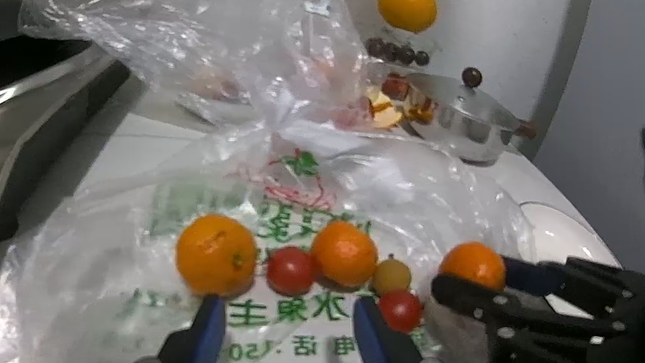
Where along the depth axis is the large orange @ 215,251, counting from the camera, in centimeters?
Roughly 16.0cm.
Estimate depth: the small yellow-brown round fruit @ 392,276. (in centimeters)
Roughly 18.7cm from the viewpoint.
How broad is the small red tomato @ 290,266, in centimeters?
2.7cm
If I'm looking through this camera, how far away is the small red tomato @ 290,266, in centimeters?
18.2cm from the camera.
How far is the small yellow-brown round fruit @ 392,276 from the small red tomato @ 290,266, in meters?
That's roughly 0.061m.
